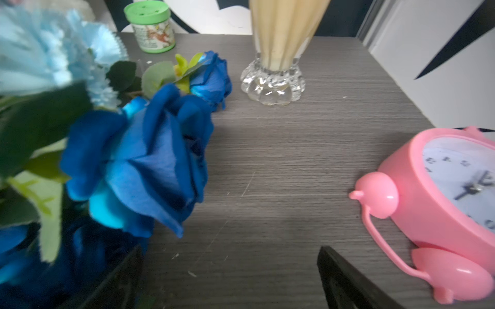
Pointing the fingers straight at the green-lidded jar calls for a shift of 14.4cm to the left and 15.2cm up.
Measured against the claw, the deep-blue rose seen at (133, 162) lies left.
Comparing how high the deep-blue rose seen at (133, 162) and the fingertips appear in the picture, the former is higher.
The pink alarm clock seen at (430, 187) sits 14.0cm from the gripper's fingertips.
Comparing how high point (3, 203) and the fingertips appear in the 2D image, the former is higher.
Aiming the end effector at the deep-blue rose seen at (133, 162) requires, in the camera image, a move up.
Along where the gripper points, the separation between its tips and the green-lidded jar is 26.8cm.
